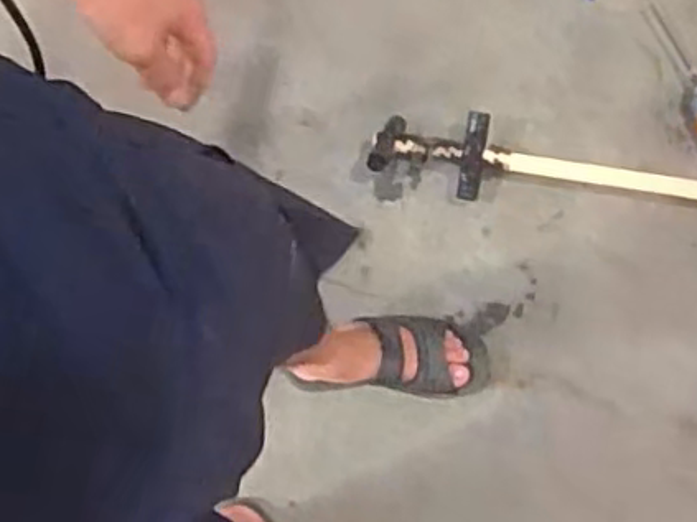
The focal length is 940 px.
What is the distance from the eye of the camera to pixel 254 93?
1414 mm

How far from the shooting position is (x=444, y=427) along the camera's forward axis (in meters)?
1.323

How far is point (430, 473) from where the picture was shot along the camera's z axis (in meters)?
1.315

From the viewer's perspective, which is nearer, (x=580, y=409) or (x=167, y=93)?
(x=167, y=93)

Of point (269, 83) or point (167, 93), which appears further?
point (269, 83)

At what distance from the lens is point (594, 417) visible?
130.2cm

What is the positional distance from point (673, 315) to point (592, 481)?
0.263 metres

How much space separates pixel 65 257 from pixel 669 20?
1.242 meters

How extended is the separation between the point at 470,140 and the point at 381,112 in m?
0.181

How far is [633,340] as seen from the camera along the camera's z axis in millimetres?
1318

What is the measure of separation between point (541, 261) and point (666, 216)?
197mm

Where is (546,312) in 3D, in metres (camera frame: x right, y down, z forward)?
(0.286, 0.073, 1.337)

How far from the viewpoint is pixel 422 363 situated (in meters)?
1.299

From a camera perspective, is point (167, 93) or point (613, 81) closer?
point (167, 93)

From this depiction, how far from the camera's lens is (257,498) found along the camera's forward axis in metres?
1.328

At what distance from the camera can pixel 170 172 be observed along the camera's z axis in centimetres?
54.6

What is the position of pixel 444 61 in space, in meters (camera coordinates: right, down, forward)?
(0.151, -0.314, 1.452)

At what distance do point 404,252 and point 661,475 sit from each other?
1.562ft

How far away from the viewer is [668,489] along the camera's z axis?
1.266 metres

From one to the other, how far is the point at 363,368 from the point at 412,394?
0.303 ft

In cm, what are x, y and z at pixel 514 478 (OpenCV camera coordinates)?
(23.2, 29.9, 129.6)
